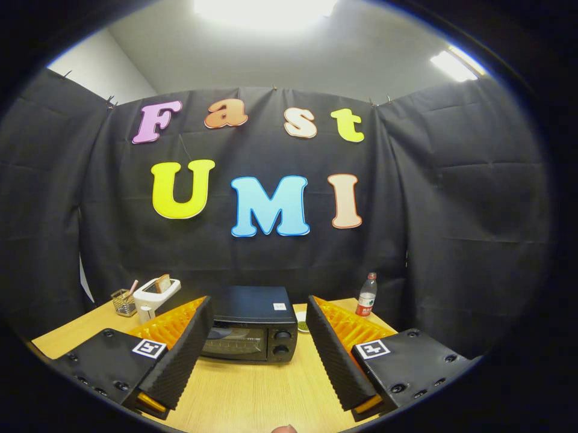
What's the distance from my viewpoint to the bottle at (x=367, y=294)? 22.2 in
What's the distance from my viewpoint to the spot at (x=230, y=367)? 12.4 in
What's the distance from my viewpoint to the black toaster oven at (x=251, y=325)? 13.5 in
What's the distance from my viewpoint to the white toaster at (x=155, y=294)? 17.2 in
